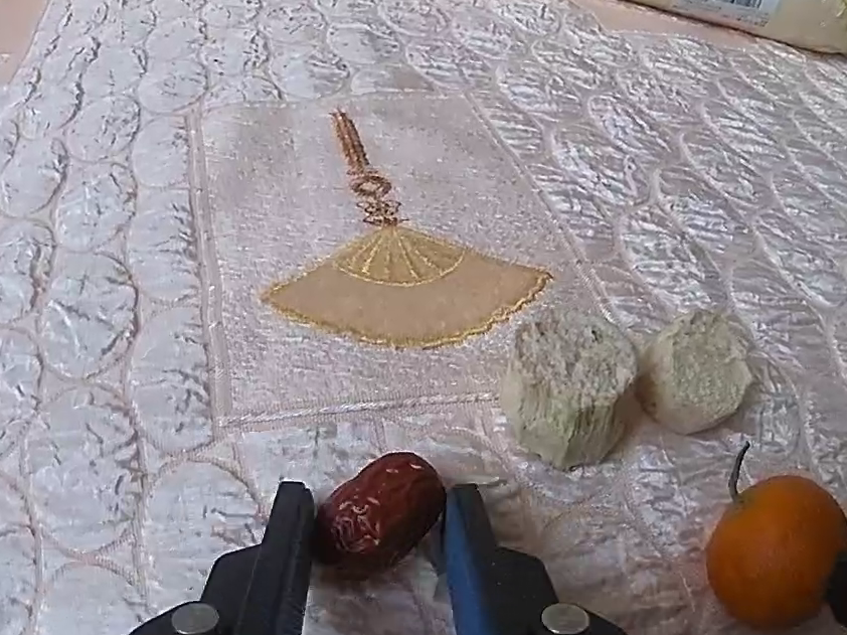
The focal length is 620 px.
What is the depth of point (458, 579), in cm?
10.3
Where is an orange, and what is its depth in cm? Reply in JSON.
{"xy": [776, 542], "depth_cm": 10.0}
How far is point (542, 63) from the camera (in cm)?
23.4
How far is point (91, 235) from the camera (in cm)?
17.6
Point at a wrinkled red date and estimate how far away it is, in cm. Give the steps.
Pixel: (373, 519)
Edge pixels: (328, 564), (428, 464)
Apparent span = √((428 - 328)² + (564 - 464)²) = 141 px
Actual span ≈ 2.8 cm
Distance from the camera = focal length · actual span / apparent span = 620 · 2.8 / 141 = 12.3 cm
